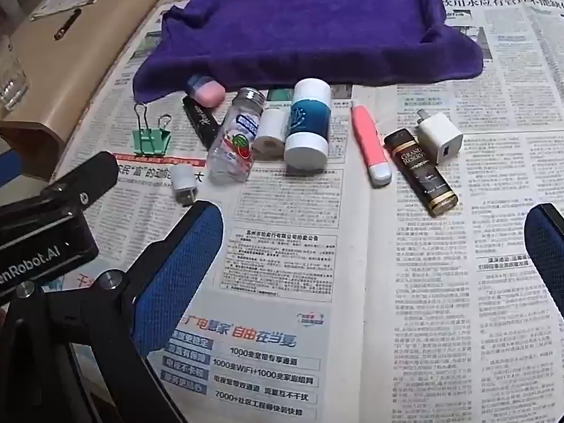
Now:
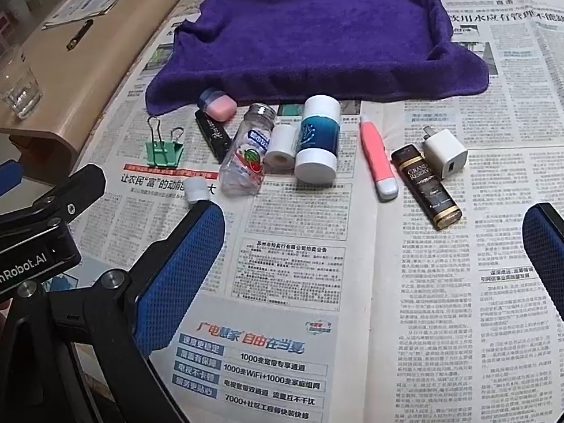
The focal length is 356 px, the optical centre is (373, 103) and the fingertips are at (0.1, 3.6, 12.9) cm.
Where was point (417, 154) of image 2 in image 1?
[411, 139]
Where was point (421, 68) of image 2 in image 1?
[414, 51]
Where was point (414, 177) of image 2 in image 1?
[408, 162]
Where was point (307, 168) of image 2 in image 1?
[297, 153]
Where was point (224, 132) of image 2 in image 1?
[212, 118]
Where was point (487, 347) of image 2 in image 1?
[485, 338]
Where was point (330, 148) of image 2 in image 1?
[321, 133]
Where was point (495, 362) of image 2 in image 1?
[494, 354]
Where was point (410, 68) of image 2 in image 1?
[403, 51]
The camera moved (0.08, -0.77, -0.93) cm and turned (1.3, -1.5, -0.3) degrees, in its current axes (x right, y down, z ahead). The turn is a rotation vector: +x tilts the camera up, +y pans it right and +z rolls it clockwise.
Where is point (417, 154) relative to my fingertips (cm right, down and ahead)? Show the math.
Same point in image 1: (411, 139)
Lens distortion: small
Corrected for the turn = (411, 139) rotated by (-1.3, 1.5, 0.3) degrees = (420, 148)
Disparity in y = 148 - 154 = -6 px, too small to triangulate
Depth ≈ 30.2 cm
Right of the camera = (x - centre x) × depth / focal length = (417 - 373) × 30.2 / 356 = 3.7 cm
Down from the camera = (y - centre y) × depth / focal length = (154 - 103) × 30.2 / 356 = 4.3 cm
From the fingertips = (right, down, depth) - fingertips = (3.7, 4.3, 30.2) - (0.1, 3.6, 12.9) = (3.6, 0.7, 17.3) cm
Would closing now pinch that exact spot? no
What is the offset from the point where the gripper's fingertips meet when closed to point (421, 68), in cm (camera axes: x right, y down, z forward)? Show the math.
Same point in image 1: (414, 51)
Lens distortion: small
Corrected for the turn = (414, 51) rotated by (-1.3, 1.5, 0.3) degrees = (424, 59)
Disparity in y = 59 - 68 = -9 px, too small to triangulate
Depth ≈ 34.1 cm
Right of the camera = (x - centre x) × depth / focal length = (421 - 373) × 34.1 / 356 = 4.6 cm
Down from the camera = (y - centre y) × depth / focal length = (68 - 103) × 34.1 / 356 = -3.4 cm
From the fingertips = (right, down, depth) - fingertips = (4.6, -3.4, 34.1) - (0.1, 3.6, 12.9) = (4.5, -7.0, 21.2) cm
Would closing now pinch that exact spot? no
